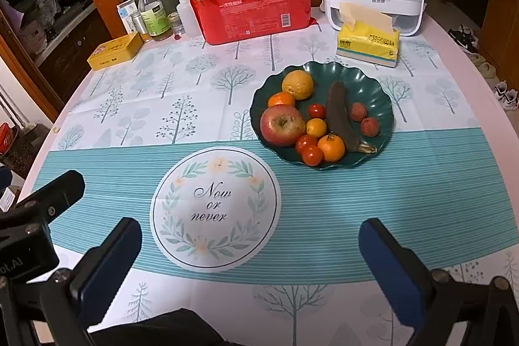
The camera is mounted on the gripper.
Q1. quick one: does the green plate at <362, 88> move right or left to get to the red apple?
A: left
B: right
A1. A: left

Q2. Do you think the red apple is too wide for the gripper fingers if they open to 100 mm?
A: No
B: Yes
A2. A: No

Q3. Judging by the image, which way, down or up, should the small orange at <332, 145> go to reach the green plate at <362, 88>?
A: up
B: down
A3. A: up

